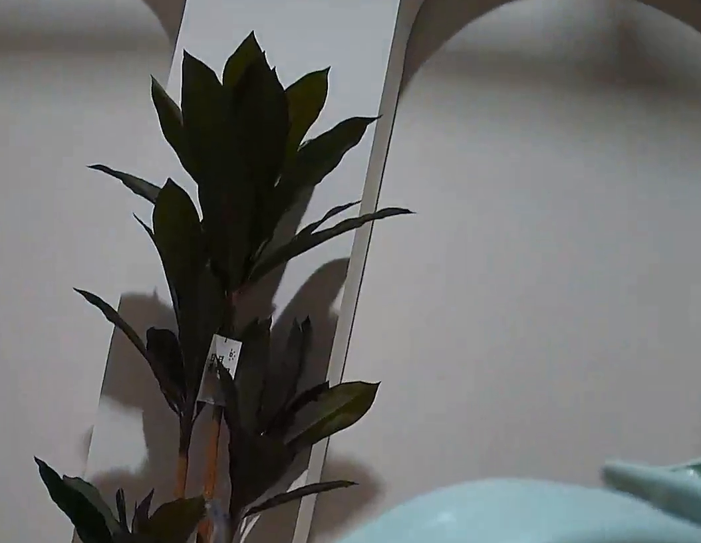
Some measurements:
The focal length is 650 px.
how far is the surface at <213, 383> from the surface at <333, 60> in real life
2.5 feet
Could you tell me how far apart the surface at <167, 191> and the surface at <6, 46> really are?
3.7 feet
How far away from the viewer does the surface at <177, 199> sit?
3.7 feet
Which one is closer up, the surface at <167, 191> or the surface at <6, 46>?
the surface at <167, 191>
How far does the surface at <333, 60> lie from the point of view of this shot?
4.9 feet
